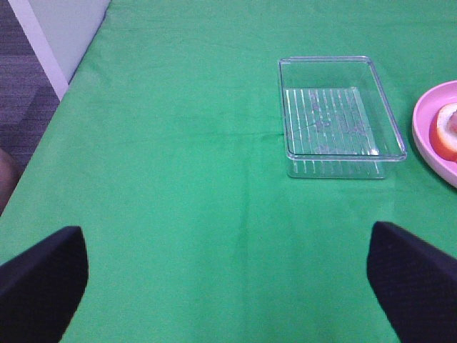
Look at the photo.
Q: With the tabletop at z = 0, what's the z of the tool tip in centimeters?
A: ~24.6 centimetres
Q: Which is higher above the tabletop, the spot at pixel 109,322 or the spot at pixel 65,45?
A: The spot at pixel 65,45
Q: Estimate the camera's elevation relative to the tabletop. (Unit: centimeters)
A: ~35.9 centimetres
